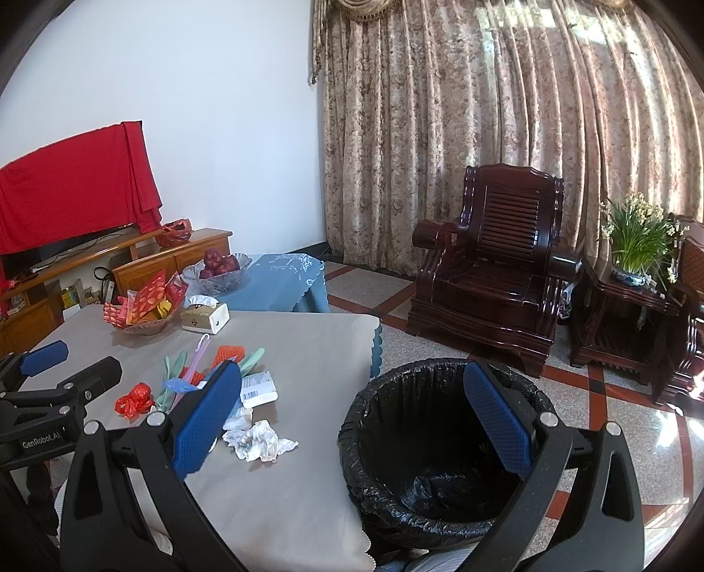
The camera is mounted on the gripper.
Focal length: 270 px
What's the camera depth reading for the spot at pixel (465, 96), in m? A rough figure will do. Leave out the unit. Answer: 1.5
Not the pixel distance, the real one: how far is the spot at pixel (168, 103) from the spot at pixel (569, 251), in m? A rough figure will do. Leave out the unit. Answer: 2.6
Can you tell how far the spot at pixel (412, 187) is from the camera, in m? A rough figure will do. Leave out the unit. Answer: 2.0
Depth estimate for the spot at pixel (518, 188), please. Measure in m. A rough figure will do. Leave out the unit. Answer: 1.4
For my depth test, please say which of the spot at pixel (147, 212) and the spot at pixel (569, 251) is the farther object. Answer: spot at pixel (147, 212)
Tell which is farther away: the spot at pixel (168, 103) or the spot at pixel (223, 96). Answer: spot at pixel (223, 96)
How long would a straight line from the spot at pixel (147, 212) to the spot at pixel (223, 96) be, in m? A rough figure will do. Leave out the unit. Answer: 1.2
